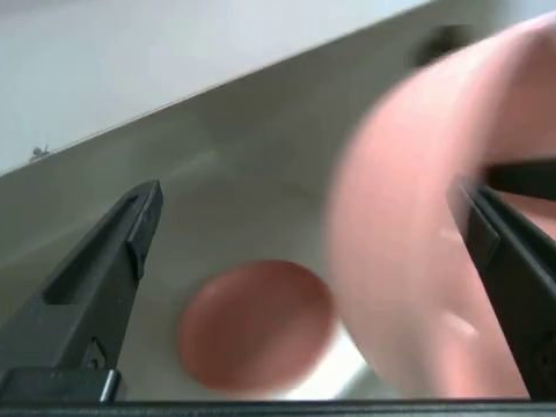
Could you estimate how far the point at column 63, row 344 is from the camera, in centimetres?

Somewhere near 6.8 cm.

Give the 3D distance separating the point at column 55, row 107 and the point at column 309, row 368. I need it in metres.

0.310 m

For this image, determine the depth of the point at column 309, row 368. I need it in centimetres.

34.7 cm, roughly.

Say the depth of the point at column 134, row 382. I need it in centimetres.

36.1 cm or so.

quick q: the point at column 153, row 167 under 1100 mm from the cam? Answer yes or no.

yes

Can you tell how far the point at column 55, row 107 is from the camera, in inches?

That's 4.4 in.

